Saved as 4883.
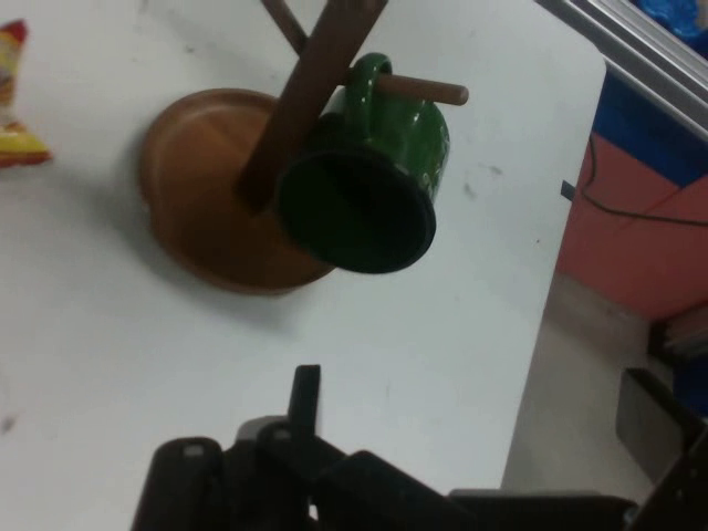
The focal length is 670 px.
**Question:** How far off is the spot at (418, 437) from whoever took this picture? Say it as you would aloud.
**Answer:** four hundred twenty-one millimetres

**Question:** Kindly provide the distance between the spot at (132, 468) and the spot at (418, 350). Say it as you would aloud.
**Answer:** one hundred ninety-four millimetres

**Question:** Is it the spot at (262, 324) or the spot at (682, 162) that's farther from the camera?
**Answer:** the spot at (682, 162)

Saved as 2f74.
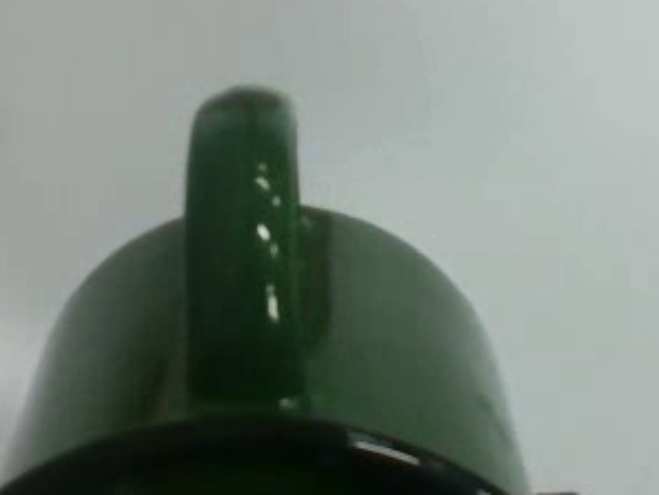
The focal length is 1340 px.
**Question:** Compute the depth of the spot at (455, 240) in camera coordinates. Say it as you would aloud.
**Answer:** three hundred forty-four millimetres

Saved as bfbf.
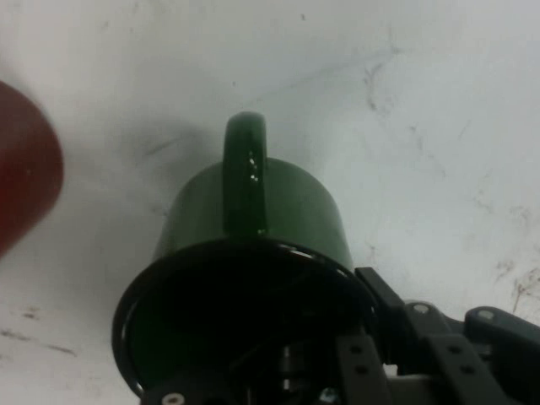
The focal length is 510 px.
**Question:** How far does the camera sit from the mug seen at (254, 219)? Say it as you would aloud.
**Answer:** one hundred thirty-one millimetres

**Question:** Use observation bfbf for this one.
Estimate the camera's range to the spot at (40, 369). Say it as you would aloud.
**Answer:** three hundred one millimetres

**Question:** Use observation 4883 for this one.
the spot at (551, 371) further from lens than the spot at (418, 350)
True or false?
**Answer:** true

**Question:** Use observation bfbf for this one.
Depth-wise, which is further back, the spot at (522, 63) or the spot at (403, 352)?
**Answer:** the spot at (522, 63)

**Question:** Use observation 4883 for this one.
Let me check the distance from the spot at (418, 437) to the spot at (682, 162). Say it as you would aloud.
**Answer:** eight hundred one millimetres

